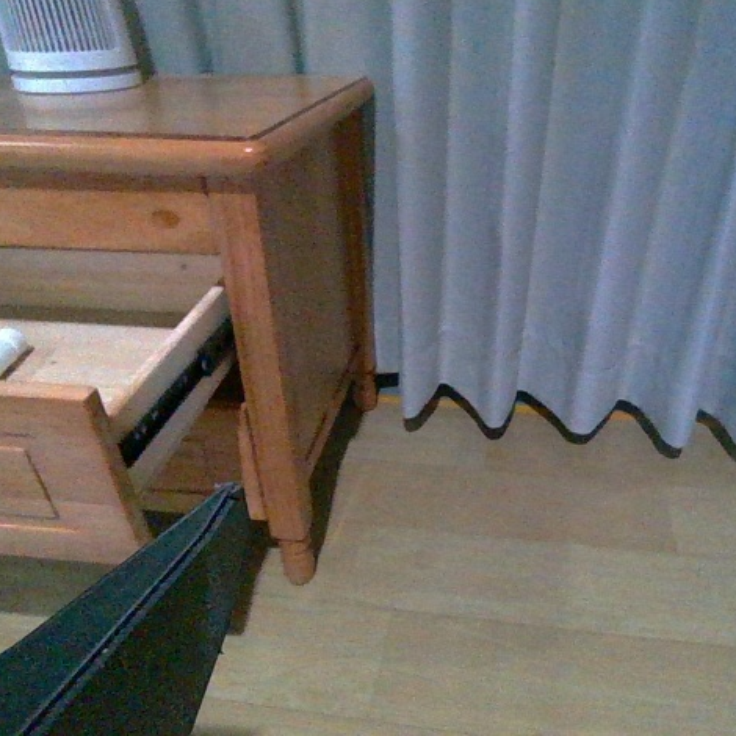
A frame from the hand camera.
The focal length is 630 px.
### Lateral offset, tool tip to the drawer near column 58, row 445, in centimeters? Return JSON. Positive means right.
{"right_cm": -23.8}

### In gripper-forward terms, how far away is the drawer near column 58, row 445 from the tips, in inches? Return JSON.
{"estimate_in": 8.5}

